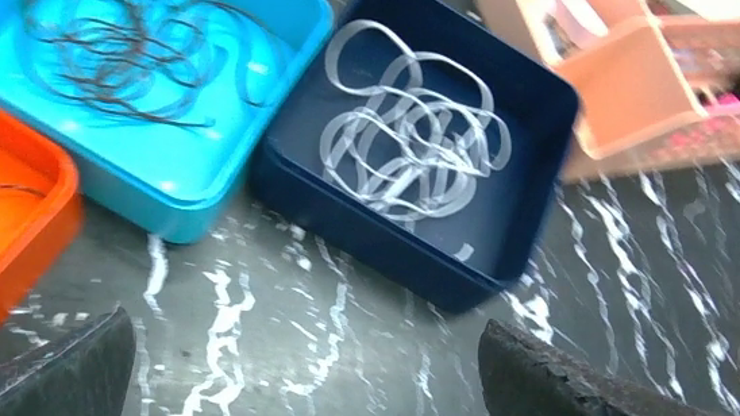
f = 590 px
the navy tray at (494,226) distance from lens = 430 mm
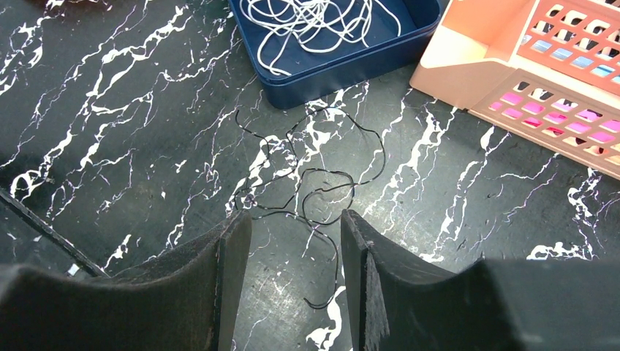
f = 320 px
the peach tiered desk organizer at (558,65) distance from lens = 323 mm
